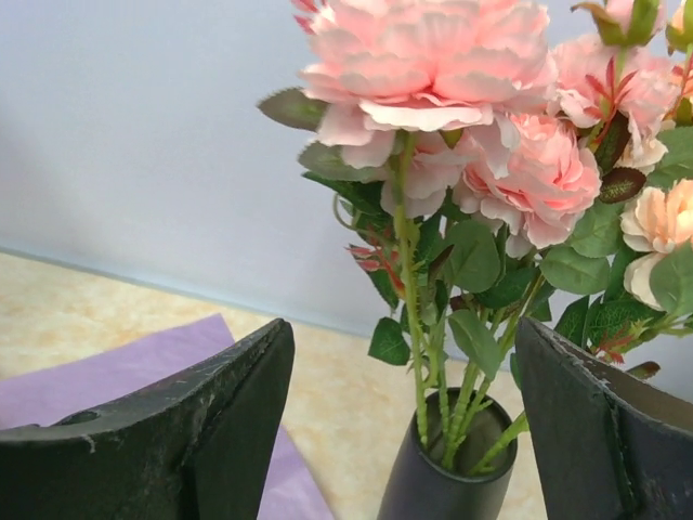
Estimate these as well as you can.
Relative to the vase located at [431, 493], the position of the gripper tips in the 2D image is higher.
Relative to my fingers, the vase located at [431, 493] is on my right.
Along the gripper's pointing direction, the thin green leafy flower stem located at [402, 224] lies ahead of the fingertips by 2.4 inches.
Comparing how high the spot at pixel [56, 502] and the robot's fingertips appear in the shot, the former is lower.
